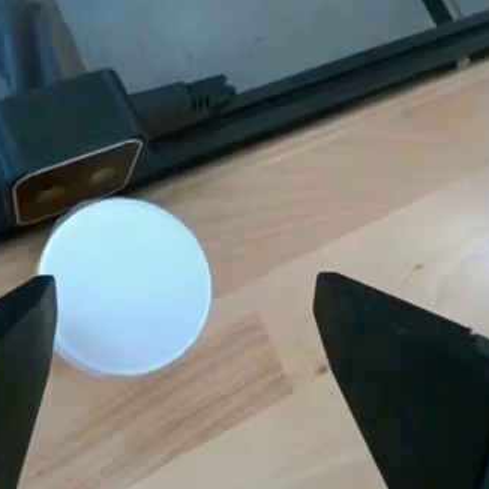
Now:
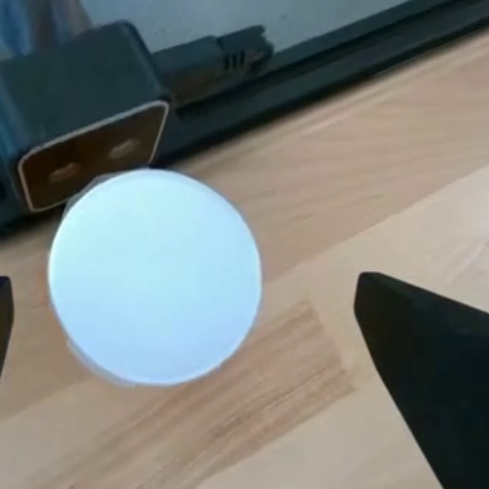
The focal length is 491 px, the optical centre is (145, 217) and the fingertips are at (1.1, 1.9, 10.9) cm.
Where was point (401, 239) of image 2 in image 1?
[338, 262]
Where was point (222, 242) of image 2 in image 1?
[180, 262]
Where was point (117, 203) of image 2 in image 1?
[97, 225]
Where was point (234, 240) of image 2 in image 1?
[190, 259]
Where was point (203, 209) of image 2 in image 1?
[166, 233]
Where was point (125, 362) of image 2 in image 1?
[98, 354]
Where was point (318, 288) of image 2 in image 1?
[264, 304]
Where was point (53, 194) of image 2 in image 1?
[38, 210]
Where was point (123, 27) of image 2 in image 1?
[106, 74]
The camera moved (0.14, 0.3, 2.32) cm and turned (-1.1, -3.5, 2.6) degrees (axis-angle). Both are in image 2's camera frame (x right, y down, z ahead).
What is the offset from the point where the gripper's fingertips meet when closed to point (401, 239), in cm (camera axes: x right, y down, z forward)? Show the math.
Match in image 1: (338, 262)
Lens distortion: small
Without the rotation = (338, 262) rotated by (1.1, 3.5, -2.6) degrees = (375, 244)
Parallax in x = 375 - 401 = -26 px
Pixels from centre = 375 - 145 = 230 px
Depth = (focal length × move right - pixels from centre × move ahead) / parallax = (491 × 0.14 - 230 × 2.32) / (-26) = (68.74 - 533.6) / (-26) = -464.86 / (-26) = 17.9 cm
Right of the camera = (x - centre x) × depth / focal length = (401 - 145) × 17.9 / 491 = 9.3 cm
Down from the camera = (y - centre y) × depth / focal length = (239 - 217) × 17.9 / 491 = 0.8 cm
Offset = (right, down, depth) - fingertips = (9.3, 0.8, 17.9) - (1.1, 1.9, 10.9) = (8.2, -1.1, 7.0) cm
Would the fingertips close on that exact spot? no
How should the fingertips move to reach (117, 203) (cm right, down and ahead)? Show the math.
Match in image 1: (97, 225)
Lens distortion: small
Without the rotation = (97, 225) rotated by (1.1, 3.5, -2.6) degrees = (127, 217)
Parallax in y = 217 - 203 = 14 px
Pixels from centre = 217 - 217 = 0 px
Depth = (focal length × move down - pixels from centre × move ahead) / parallax = (491 × 0.3 - 0 × 2.32) / 14 = (147.3 - 0) / 14 = 147.3 / 14 = 10.5 cm
Right of the camera = (x - centre x) × depth / focal length = (117 - 145) × 10.5 / 491 = -0.6 cm
Down from the camera = (y - centre y) × depth / focal length = (203 - 217) × 10.5 / 491 = -0.3 cm
Offset = (right, down, depth) - fingertips = (-0.6, -0.3, 10.5) - (1.1, 1.9, 10.9) = (-1.7, -2.2, -0.4) cm
Would the fingertips close on that exact spot? no
